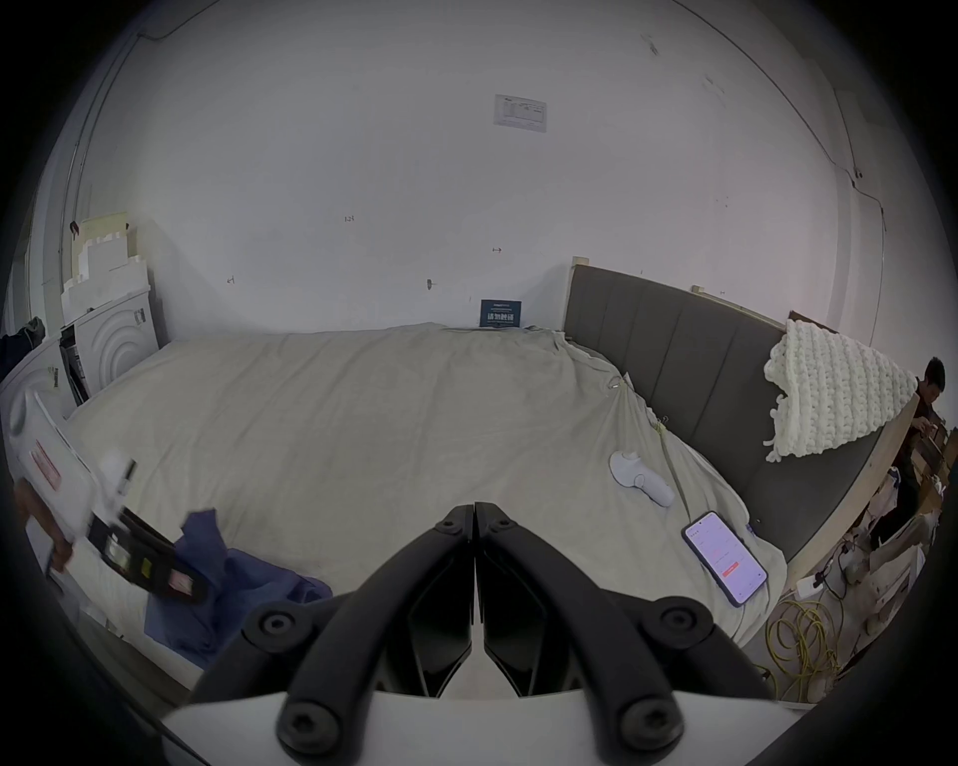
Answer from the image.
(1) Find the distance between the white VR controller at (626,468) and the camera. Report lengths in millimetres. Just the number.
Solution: 419
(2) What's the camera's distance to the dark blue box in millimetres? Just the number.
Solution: 1209
